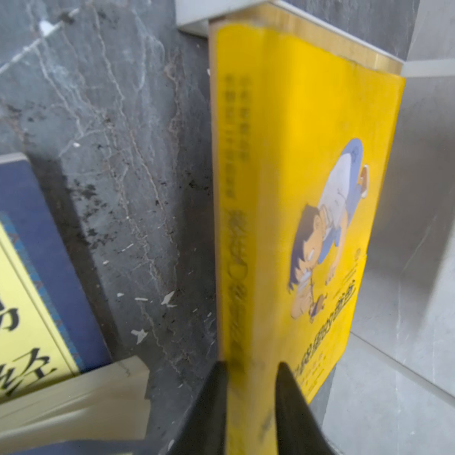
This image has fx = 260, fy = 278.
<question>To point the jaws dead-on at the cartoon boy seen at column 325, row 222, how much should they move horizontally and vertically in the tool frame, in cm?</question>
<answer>3.7 right, 3.4 up</answer>
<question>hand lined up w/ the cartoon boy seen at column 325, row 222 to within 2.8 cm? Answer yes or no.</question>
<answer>no</answer>
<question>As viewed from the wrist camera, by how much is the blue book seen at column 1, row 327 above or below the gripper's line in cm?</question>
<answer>1.5 up</answer>
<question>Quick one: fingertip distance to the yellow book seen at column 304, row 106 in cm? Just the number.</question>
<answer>9.1</answer>
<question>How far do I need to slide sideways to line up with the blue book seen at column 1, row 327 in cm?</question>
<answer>9.0 left</answer>
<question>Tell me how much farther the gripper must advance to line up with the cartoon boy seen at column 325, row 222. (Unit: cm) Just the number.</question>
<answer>5.0</answer>
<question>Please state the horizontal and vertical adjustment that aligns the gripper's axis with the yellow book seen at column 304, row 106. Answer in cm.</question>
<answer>1.9 right, 8.3 up</answer>
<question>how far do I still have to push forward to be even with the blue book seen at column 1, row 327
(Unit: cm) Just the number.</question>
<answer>0.7</answer>
